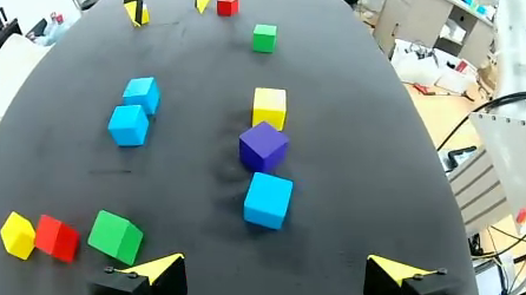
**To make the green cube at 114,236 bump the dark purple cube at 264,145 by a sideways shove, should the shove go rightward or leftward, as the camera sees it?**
Rightward

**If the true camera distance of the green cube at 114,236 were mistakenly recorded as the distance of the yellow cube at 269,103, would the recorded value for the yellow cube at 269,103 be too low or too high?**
Too low

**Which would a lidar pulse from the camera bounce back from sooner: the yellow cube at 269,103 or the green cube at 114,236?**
The green cube

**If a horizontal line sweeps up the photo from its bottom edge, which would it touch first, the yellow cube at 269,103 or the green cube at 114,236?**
The green cube

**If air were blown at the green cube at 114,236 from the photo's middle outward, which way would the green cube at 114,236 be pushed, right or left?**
Left

